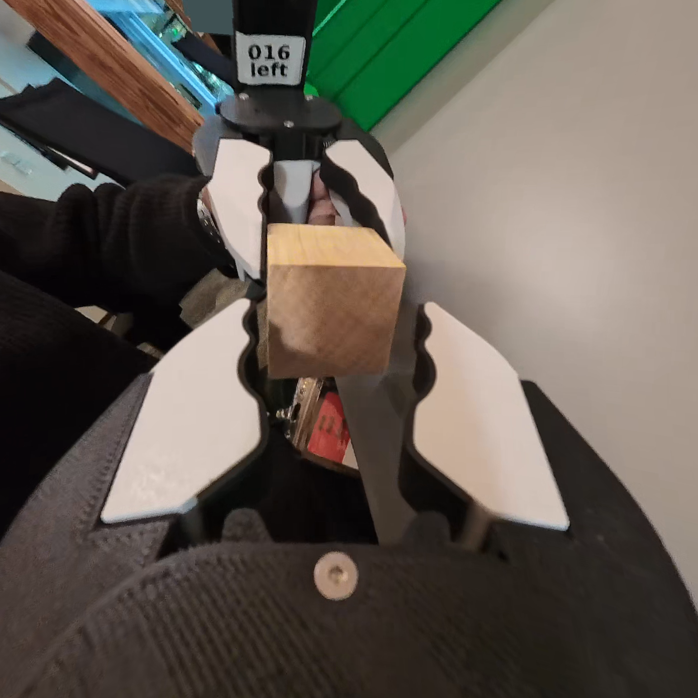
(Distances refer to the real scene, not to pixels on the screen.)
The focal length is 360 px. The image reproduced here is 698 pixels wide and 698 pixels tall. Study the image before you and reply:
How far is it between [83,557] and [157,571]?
0.58 inches

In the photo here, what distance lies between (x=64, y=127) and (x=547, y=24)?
3.418 ft

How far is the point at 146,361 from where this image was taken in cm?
32.2

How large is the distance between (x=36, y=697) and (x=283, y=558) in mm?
29

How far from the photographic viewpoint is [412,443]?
77mm

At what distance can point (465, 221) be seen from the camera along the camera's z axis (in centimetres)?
22.5

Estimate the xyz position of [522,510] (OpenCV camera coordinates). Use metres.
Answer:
(0.030, 0.028, 0.066)

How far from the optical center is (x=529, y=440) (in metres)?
0.079

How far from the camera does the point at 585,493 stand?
6.9cm

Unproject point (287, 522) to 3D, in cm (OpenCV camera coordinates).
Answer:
(-4.0, 11.1, 24.6)

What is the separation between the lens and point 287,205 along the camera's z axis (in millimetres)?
222

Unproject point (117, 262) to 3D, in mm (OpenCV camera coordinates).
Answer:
(-237, -91, 360)

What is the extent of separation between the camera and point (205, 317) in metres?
2.259

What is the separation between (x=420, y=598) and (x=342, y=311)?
0.303 feet

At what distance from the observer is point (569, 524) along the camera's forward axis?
65 mm

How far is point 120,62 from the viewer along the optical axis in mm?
1332
